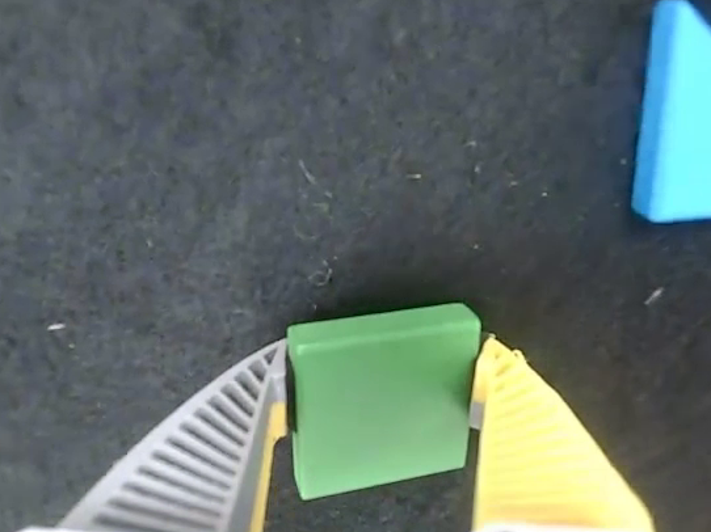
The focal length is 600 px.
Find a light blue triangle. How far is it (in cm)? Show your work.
Position in the image: (706, 119)
Edge pixels: (704, 19), (704, 219)
Apparent size = 219 − 19 = 200 px
Physical size ≈ 3.2 cm
Depth = focal length × physical size ÷ apparent size = 600 × 3.2 ÷ 200 = 9.6 cm
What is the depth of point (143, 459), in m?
0.091
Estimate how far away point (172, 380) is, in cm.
12.1
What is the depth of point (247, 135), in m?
0.101
